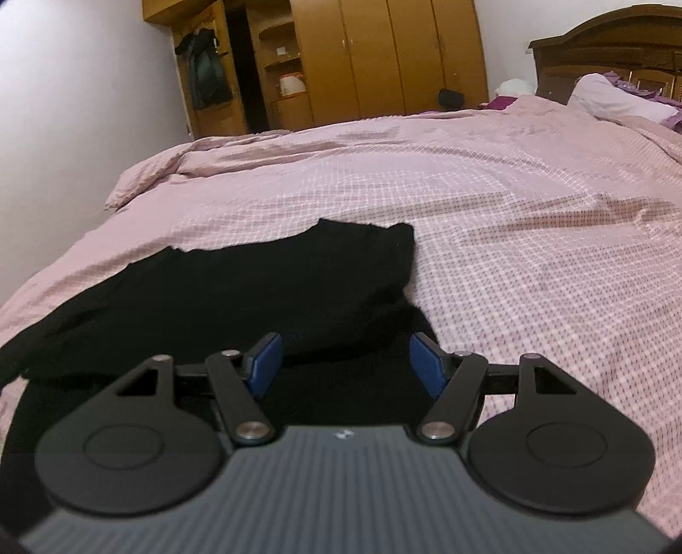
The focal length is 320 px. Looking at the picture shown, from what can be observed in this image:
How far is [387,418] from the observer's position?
171mm

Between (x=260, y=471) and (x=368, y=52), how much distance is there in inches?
113.26

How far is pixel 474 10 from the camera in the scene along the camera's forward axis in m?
1.950

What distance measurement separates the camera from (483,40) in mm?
2075

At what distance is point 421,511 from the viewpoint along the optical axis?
36mm

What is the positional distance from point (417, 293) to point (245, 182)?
0.628 metres

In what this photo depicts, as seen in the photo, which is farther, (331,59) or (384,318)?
(331,59)

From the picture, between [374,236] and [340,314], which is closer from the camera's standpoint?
[340,314]

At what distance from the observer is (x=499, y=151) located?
0.641 meters

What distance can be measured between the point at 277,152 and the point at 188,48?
2665 mm

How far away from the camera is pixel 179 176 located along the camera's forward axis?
0.980 meters

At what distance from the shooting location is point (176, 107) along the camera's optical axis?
8.877 feet

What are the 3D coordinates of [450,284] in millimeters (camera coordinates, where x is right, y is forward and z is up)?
(96, 287, -17)

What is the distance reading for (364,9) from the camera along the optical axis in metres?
2.023

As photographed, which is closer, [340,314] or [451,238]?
[340,314]

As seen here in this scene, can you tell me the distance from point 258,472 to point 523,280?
28.4cm

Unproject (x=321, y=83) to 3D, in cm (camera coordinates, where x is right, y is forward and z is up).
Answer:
(-23.4, 239.6, 157.2)

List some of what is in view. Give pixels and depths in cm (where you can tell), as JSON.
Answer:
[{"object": "bedspread", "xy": [533, 256], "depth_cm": 29.3}, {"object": "dark headboard", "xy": [605, 56]}, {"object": "wooden wardrobe", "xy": [384, 56], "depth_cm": 225.3}]
